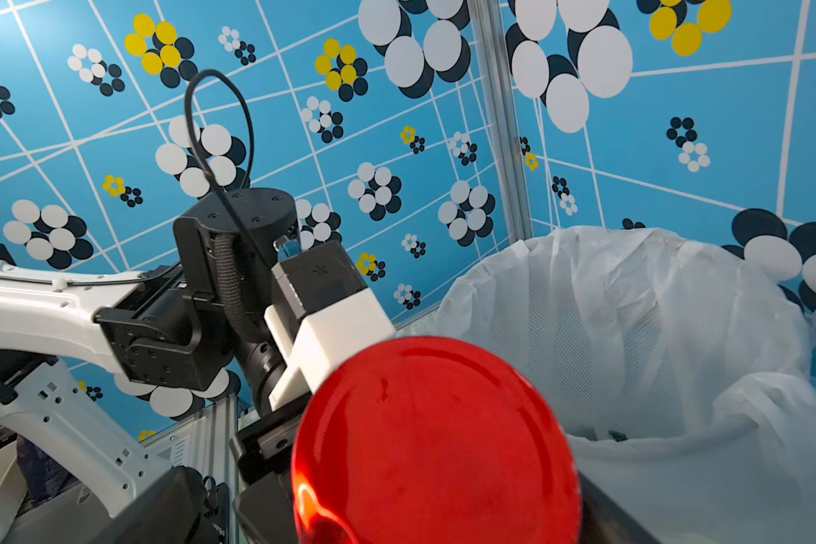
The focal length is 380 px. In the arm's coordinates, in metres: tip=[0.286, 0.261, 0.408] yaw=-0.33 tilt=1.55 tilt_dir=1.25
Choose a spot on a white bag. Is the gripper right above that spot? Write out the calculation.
White bag: at (653, 352)
Going straight down, the gripper lands at: (363, 491)
Error right in the image ~ 0.221 m
Error up in the image ~ 0.234 m
Image right, in the arm's axes = (cos(yaw), sin(yaw)) = (cos(-0.33), sin(-0.33)) = (0.946, -0.324)
Image up, in the arm's axes = (-sin(yaw), cos(yaw)) = (0.324, 0.946)
Move = error right * image right + error up * image up = 0.221 * (0.946, -0.324) + 0.234 * (0.324, 0.946) = (0.285, 0.150) m
New position = tip + move = (0.286, 0.261) + (0.285, 0.150) = (0.571, 0.411) m
Length of the move = sqrt(0.285**2 + 0.150**2) = 0.322 m
Lined up (within 0.02 m)? 0.322 >= 0.02, so no
